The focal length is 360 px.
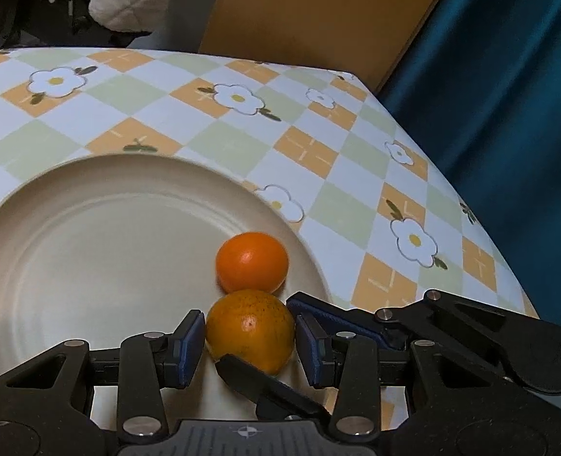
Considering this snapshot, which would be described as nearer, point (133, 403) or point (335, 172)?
point (133, 403)

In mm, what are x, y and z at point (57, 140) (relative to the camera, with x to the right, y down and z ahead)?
(-160, -65, 222)

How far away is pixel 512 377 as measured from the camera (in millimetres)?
112

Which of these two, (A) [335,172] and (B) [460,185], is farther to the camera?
(B) [460,185]

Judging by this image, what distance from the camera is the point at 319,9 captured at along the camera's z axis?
1.592 ft

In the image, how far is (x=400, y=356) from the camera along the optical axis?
0.325ft

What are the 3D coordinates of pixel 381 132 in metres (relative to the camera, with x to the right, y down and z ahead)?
(0.128, -0.119, 0.432)

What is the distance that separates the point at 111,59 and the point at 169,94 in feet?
0.280

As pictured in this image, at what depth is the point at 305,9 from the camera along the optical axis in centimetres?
48.8

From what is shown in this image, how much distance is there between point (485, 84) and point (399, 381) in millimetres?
543

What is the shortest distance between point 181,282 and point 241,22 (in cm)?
47.5

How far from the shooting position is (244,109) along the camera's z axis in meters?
0.338

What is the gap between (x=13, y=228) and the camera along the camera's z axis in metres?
0.152

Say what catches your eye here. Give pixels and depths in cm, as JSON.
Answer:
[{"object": "cream plate", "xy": [86, 244], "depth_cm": 18.0}, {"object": "teal curtain", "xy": [538, 99], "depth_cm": 40.3}, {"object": "checked tablecloth", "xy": [353, 158], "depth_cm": 36.1}, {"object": "smaller bright orange", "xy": [251, 263], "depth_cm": 18.2}]

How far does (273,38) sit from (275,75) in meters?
0.160

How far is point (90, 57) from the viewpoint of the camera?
302 millimetres

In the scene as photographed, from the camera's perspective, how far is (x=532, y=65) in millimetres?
401

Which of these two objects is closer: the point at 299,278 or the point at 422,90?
the point at 299,278
